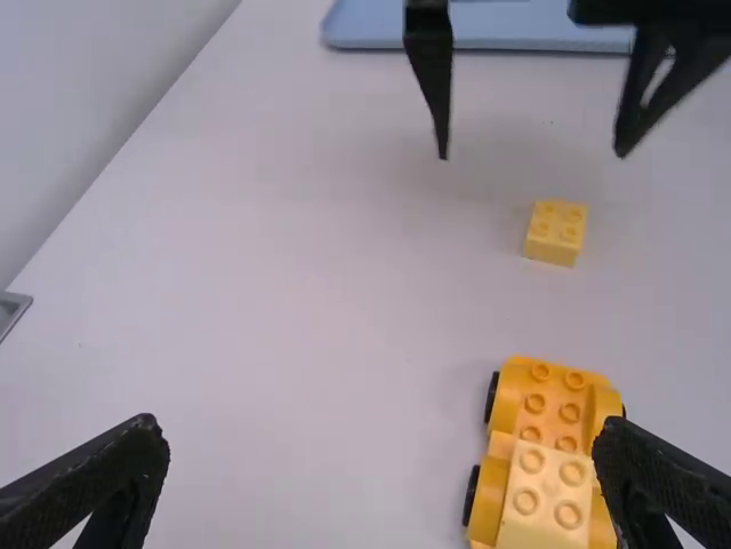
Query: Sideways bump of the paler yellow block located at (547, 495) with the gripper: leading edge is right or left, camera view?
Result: Right.
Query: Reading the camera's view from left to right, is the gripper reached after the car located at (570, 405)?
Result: No.
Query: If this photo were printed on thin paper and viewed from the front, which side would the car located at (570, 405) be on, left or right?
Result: Right.
